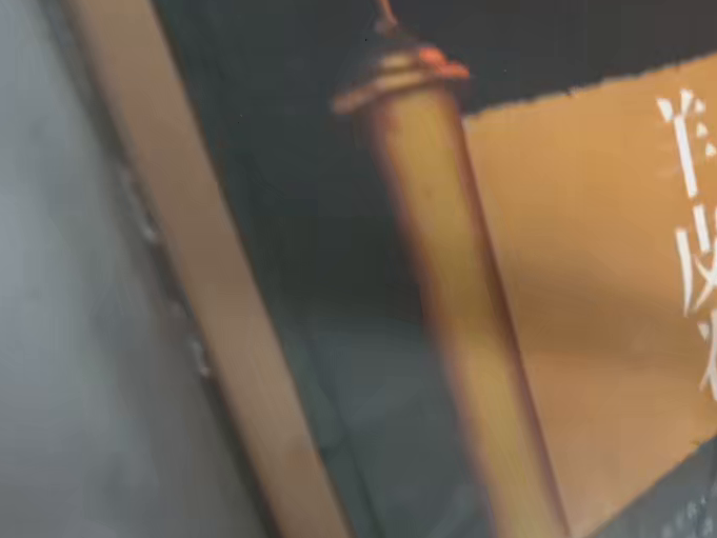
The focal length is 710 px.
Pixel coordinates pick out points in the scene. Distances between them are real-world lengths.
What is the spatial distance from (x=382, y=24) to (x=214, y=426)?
5.4 centimetres

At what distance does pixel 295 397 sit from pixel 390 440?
0.55 inches

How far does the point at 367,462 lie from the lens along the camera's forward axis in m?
0.096

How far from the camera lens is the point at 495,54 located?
0.325ft

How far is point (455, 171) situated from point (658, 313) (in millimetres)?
45

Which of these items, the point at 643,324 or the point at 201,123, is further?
the point at 643,324

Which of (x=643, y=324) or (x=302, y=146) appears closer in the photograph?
(x=302, y=146)

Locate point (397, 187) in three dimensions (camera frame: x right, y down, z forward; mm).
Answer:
(6, -10, 95)

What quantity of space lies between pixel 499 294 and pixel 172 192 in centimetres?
4.3

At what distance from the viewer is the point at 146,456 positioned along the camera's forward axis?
10.0 cm

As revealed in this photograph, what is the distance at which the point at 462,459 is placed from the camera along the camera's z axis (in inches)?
3.96

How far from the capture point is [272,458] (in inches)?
3.62

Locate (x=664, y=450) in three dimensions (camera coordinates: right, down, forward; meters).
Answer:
(0.053, 0.030, 0.114)

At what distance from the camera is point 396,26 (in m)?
0.094

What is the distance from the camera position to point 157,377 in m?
0.100

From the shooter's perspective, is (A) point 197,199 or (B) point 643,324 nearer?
(A) point 197,199

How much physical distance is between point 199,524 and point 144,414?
0.052 ft

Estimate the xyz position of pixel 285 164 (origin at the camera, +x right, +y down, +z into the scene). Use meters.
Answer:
(-0.007, -0.011, 0.090)

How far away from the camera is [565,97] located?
0.104 metres

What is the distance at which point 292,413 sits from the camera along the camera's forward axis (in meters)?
0.092

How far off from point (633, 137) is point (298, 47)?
5.4 cm
